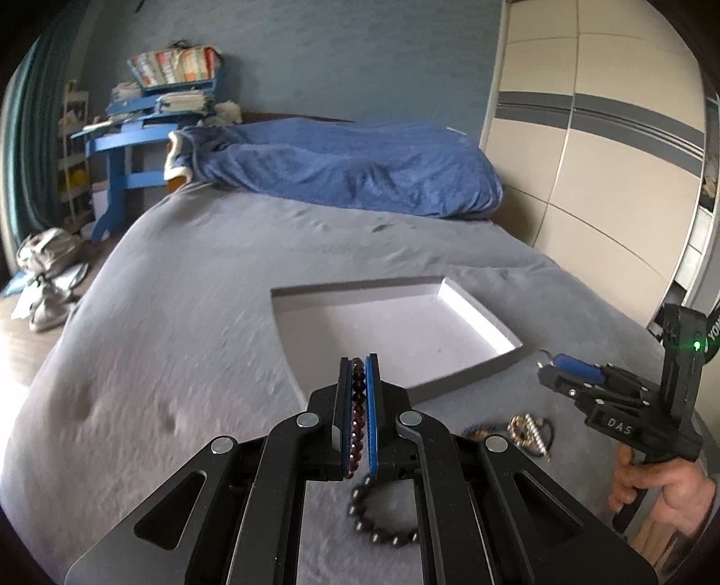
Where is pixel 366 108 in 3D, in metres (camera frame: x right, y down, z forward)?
(0.038, -1.236, 1.508)

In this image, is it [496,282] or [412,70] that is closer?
[496,282]

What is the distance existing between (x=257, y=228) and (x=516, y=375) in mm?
604

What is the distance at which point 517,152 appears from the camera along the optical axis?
4.965 ft

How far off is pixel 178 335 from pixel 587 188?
5.705ft

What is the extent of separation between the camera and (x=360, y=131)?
3.686ft

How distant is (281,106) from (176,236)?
1380 mm

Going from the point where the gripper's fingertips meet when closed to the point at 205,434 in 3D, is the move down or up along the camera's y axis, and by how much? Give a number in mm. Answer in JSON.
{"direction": "down", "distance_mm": 86}

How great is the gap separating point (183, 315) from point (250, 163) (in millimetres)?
788

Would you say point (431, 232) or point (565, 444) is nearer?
point (565, 444)

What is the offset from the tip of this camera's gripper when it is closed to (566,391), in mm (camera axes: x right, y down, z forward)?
(166, 41, 37)

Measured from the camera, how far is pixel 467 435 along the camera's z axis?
23.5 centimetres

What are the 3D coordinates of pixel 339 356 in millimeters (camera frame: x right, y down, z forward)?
(-23, 67, 313)

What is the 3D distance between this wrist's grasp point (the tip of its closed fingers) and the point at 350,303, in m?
0.275

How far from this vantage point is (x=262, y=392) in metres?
0.251

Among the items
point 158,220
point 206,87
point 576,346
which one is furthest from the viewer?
point 206,87

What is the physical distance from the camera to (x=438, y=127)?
123.0 centimetres

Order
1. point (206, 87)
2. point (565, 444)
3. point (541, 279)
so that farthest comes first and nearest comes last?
point (206, 87) > point (541, 279) > point (565, 444)

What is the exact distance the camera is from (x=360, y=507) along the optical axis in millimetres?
167

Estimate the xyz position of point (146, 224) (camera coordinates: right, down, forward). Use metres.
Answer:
(-0.495, -0.169, 0.484)

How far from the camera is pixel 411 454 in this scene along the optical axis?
0.065 metres

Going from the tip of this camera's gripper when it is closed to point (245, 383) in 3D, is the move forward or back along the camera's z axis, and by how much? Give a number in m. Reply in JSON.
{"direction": "forward", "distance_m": 0.124}

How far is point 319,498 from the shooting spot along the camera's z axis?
0.172 metres

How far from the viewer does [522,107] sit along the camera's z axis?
137.3cm

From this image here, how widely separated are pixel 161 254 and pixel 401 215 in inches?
30.50

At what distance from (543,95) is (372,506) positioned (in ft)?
7.075

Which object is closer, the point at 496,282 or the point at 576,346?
the point at 576,346
